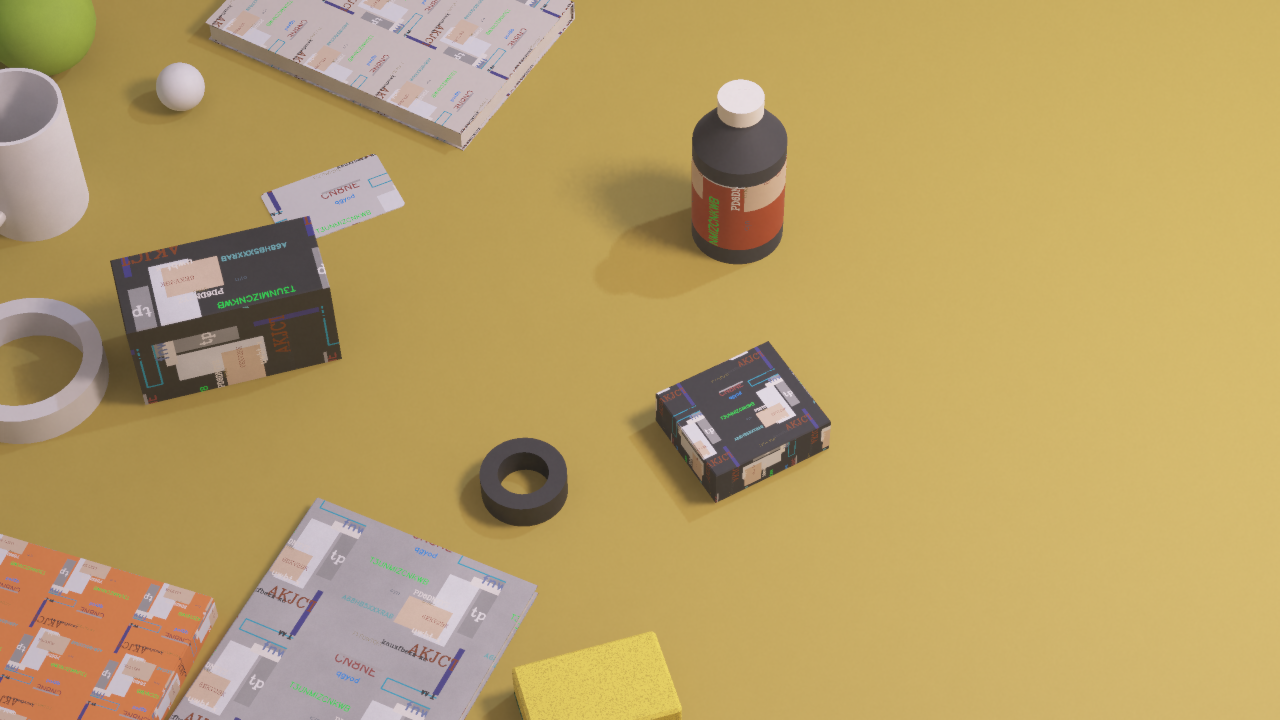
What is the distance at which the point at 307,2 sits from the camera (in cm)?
183.3

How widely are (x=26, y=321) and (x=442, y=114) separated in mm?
319

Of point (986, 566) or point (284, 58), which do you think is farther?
point (284, 58)

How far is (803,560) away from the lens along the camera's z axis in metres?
1.555

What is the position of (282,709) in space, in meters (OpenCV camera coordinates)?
(-0.209, 0.205, 1.484)

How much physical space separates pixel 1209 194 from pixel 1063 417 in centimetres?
22.3

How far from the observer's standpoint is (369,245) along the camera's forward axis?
5.622ft

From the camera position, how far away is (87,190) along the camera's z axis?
1.740m

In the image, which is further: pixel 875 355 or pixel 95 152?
pixel 95 152

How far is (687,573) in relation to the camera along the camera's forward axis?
155.0 cm

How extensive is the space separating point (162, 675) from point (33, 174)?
37.8 centimetres

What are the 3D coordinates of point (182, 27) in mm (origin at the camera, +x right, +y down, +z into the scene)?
(-333, -242, 1843)

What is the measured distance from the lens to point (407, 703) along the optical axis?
148.5 centimetres

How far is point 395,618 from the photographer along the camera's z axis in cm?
152.1

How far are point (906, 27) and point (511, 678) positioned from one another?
0.605 meters

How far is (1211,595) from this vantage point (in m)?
1.536
